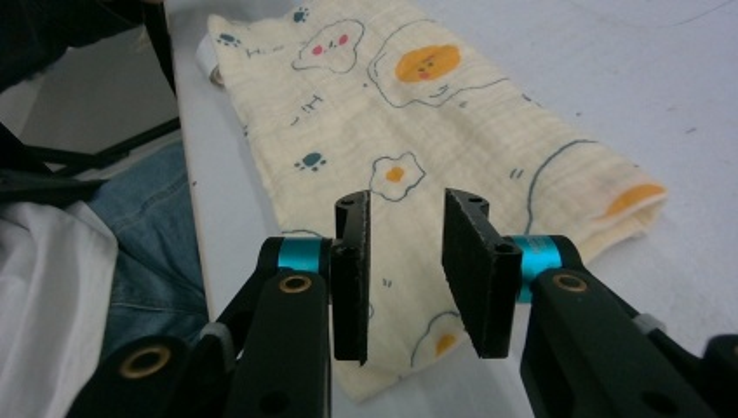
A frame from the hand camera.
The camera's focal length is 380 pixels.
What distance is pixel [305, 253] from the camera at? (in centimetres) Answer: 8.1 centimetres
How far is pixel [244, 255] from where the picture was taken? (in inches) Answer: 7.4 inches
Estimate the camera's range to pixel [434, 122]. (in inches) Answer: 8.0 inches
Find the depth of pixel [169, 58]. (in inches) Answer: 15.7 inches
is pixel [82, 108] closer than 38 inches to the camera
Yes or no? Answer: no
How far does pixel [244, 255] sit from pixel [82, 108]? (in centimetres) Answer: 190.6 centimetres
